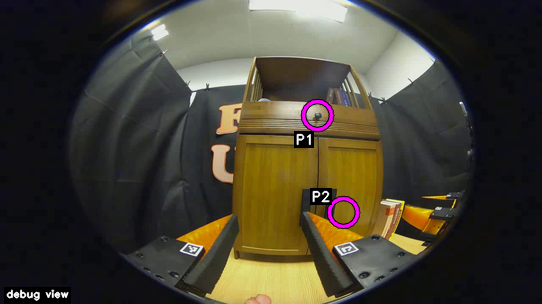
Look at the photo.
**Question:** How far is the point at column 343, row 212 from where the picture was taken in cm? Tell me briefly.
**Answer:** About 40.2 centimeters.

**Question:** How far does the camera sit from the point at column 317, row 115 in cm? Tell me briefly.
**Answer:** I'd say 45.2 centimeters.

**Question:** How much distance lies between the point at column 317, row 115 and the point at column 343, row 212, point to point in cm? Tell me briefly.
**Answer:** About 42.0 centimeters, straight-line.

